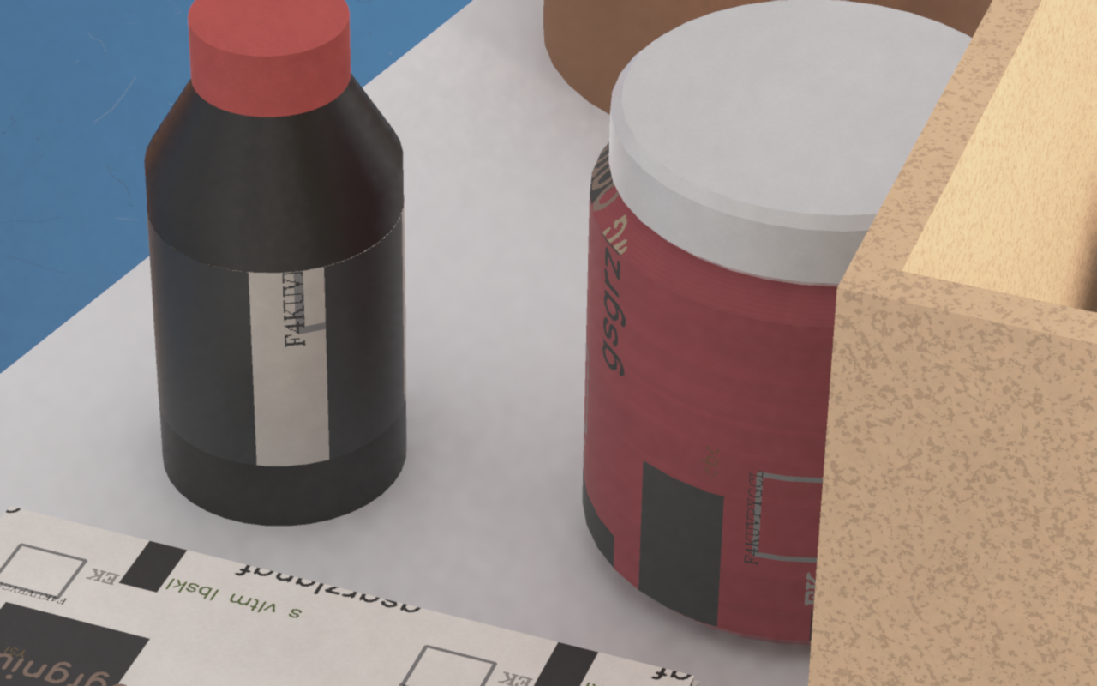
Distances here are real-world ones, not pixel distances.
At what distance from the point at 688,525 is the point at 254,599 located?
0.267 ft

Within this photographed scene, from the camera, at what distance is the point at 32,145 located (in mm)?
1973

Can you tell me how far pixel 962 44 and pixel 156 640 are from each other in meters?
0.185

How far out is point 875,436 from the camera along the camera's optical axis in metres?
0.396

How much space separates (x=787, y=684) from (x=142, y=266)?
190mm

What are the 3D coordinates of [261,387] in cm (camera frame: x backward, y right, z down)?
(-68.4, -5.5, 0.8)

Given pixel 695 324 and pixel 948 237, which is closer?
pixel 948 237

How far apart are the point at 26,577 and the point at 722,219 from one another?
145 millimetres

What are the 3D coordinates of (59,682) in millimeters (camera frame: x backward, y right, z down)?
(-632, -86, 60)

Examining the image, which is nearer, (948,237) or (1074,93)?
(948,237)

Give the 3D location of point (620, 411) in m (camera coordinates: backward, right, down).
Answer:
(-0.663, 0.013, 0.013)

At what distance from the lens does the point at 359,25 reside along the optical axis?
6.834ft

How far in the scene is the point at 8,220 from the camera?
1.911 metres

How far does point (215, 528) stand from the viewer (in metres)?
0.703

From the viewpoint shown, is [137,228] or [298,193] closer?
[298,193]

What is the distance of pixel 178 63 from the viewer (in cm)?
204.5

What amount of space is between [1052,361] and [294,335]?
1.027ft

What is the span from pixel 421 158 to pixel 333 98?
14.9cm

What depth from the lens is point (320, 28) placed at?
2.169 feet

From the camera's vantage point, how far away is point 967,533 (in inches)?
15.69

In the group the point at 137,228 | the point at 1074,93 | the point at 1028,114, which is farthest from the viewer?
the point at 137,228

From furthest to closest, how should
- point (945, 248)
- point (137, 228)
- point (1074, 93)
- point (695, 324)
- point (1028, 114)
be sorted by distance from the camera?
point (137, 228)
point (695, 324)
point (1074, 93)
point (1028, 114)
point (945, 248)

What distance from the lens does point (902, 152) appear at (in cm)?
63.6
